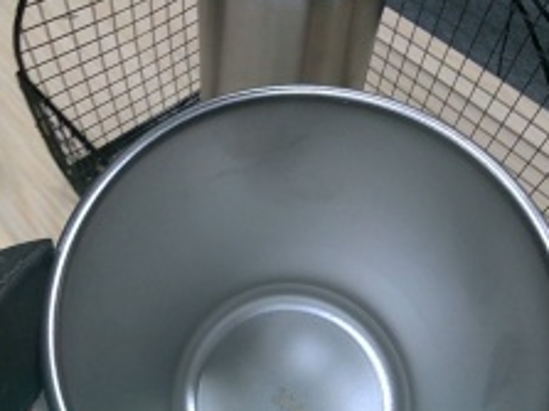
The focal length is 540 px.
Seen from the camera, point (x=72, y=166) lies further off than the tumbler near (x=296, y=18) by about 5.7 in.
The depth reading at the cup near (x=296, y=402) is 4.2 in.
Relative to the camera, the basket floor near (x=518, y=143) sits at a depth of 16.2 in.
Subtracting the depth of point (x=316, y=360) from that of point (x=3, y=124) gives 10.9 in.
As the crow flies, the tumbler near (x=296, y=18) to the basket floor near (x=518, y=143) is 10.3 in.
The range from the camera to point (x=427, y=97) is 16.9 in.
